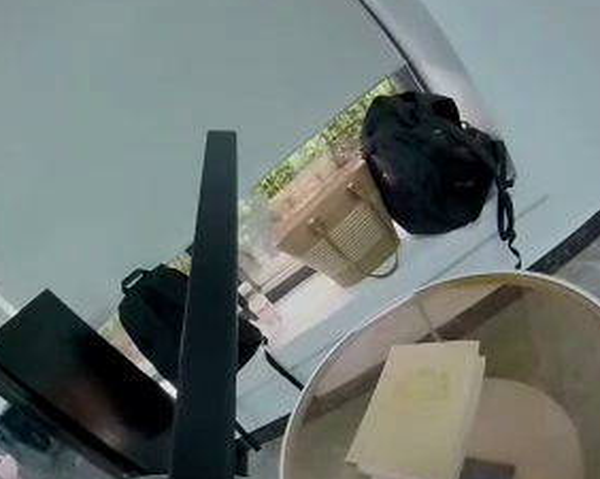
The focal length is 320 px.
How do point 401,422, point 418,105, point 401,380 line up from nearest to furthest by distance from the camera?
point 401,422 < point 401,380 < point 418,105

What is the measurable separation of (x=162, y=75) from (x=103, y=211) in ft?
1.679

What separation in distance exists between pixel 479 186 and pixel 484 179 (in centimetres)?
2.0

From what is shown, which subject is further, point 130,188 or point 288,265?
point 288,265

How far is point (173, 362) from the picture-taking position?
96.4cm

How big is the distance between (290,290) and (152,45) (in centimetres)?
100.2

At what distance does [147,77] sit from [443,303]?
104.0 centimetres

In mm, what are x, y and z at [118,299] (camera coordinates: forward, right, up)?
(1122, -710, -219)

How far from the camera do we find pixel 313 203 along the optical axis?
1.011 metres

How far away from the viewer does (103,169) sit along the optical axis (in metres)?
0.987

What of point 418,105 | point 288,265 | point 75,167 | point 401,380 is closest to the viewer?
point 401,380

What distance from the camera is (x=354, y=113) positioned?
4.018 feet

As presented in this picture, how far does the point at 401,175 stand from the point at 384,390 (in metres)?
0.537

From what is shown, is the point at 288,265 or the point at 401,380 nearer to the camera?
the point at 401,380

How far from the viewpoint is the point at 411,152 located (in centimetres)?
81.0

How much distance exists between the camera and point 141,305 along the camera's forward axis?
0.986 meters

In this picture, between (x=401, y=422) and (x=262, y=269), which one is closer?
(x=401, y=422)

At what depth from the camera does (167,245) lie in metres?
1.099

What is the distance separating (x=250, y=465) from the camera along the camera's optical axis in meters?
1.122

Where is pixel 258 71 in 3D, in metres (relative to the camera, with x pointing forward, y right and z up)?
(0.996, -0.104, 0.526)

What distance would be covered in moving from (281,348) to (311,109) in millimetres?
767

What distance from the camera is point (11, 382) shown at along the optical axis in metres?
0.524

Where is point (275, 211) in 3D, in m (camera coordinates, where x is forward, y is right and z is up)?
(1.368, -0.098, 0.115)
